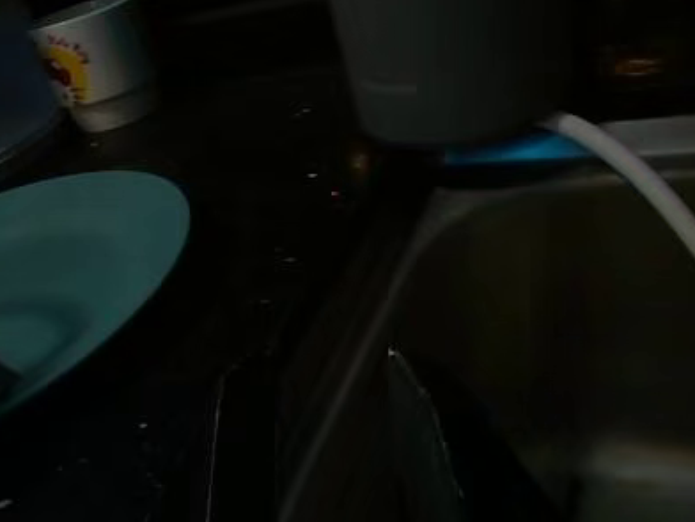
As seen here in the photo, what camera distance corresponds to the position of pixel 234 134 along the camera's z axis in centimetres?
44.9

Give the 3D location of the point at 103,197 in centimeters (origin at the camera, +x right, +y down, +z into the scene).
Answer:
(-13.2, -3.5, 37.4)

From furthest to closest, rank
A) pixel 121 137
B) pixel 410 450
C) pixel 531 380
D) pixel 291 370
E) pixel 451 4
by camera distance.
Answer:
1. pixel 121 137
2. pixel 531 380
3. pixel 451 4
4. pixel 291 370
5. pixel 410 450

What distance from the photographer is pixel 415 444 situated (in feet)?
0.297

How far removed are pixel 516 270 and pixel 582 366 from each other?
7.6 centimetres

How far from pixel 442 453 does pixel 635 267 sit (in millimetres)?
326

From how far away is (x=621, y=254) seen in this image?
37.8cm

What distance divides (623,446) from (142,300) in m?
0.312

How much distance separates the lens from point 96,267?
0.321 metres

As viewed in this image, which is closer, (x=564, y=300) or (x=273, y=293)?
(x=273, y=293)

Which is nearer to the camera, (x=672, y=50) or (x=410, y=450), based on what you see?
(x=410, y=450)

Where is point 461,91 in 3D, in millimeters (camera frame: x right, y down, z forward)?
(55, -83, 354)

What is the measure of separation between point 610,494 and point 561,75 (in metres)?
0.249

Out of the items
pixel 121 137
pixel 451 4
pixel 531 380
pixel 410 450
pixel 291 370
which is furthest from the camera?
pixel 121 137

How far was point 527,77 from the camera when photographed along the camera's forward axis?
0.355 metres

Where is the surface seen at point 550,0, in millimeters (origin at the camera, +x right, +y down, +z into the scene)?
(94, -121, 341)

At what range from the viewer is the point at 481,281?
0.375 metres

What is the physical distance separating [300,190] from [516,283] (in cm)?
12.3

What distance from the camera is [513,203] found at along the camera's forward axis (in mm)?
377

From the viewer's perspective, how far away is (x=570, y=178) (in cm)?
37.6

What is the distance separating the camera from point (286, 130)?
435mm

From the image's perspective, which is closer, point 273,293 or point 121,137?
point 273,293

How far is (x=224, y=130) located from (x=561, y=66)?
209 mm
